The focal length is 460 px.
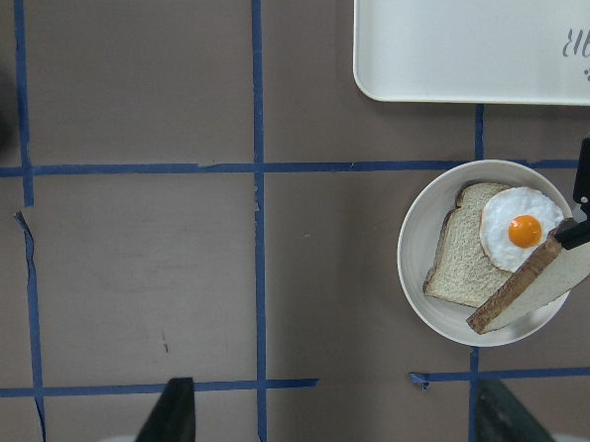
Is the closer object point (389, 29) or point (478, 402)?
point (478, 402)

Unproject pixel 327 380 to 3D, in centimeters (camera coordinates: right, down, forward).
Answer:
(3.6, 17.6, 50.6)

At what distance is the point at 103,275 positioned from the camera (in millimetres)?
484

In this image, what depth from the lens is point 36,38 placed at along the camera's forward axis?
1.527 ft

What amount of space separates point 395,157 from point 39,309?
410 millimetres

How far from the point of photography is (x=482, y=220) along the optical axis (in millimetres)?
482

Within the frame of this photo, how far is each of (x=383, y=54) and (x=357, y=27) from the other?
0.126 ft

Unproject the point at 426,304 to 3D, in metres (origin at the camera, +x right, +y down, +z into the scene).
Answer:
(0.142, 0.090, 0.493)

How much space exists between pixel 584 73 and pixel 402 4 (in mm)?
213

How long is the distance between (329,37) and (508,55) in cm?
19.3

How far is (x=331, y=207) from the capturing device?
1.620ft

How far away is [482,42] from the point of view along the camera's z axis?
1.608ft

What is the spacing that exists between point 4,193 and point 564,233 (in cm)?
52.8

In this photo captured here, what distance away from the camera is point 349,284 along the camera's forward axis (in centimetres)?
50.0

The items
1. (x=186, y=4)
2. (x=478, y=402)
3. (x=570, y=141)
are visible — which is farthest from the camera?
(x=570, y=141)

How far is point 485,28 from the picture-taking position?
48.9 cm

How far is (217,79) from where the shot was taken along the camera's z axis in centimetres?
47.9

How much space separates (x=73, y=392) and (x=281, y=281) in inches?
9.91

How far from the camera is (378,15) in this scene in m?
0.482

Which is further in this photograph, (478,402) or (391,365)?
(391,365)

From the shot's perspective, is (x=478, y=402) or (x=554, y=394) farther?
(x=554, y=394)

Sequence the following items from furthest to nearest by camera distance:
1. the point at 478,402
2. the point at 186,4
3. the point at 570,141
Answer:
the point at 570,141, the point at 186,4, the point at 478,402

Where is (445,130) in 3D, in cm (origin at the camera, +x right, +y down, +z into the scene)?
(16.2, -9.8, 49.6)
